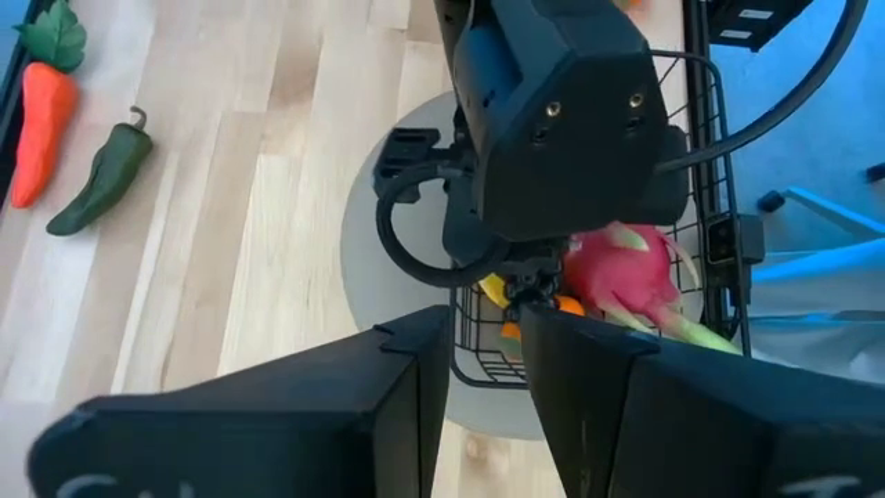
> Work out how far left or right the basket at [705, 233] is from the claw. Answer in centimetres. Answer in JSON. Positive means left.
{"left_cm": -26.3}
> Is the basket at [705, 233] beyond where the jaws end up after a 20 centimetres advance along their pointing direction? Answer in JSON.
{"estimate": true}
